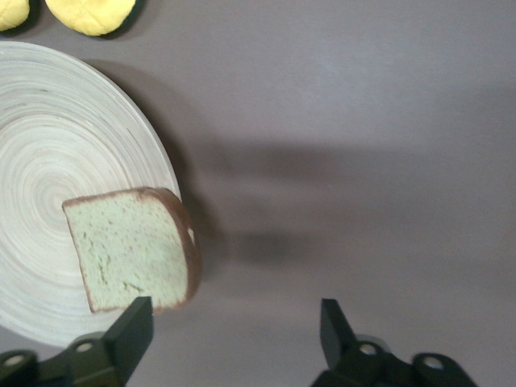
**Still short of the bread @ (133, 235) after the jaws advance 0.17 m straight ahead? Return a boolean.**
false

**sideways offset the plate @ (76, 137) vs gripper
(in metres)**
Approximately 0.164 m to the left.

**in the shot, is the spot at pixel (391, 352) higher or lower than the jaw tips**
In the shot, the spot at pixel (391, 352) appears lower than the jaw tips.

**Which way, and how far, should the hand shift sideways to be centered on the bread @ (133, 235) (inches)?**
3.9 in to the left or so.

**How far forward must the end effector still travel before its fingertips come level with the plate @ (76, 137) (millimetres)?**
Looks like 147 mm.

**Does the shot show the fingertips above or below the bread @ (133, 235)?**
The fingertips appear below the bread @ (133, 235) in the shot.

